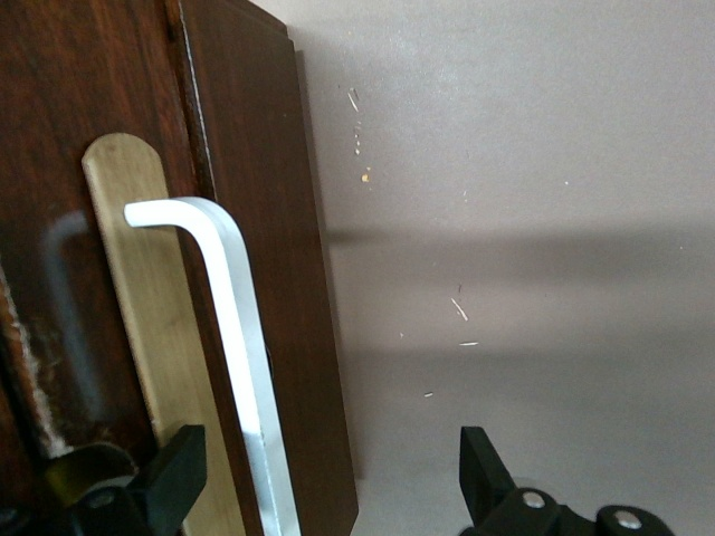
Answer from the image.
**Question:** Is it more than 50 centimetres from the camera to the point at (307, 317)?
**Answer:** no

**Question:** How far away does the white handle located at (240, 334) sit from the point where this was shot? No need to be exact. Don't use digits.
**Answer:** thirteen centimetres

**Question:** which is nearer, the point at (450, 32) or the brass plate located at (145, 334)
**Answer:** the brass plate located at (145, 334)

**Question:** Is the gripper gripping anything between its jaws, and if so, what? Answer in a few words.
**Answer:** Nothing, the jaws are open.

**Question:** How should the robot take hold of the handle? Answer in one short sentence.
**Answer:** Close the jaws around the long straight part of the bar and move it gently.

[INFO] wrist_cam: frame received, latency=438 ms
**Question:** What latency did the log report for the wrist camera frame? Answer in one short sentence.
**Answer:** The log reported a latency of 438 ms.

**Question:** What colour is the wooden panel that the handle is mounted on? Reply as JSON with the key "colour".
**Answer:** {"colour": "dark brown"}

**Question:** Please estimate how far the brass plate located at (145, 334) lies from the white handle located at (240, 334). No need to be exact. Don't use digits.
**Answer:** three centimetres

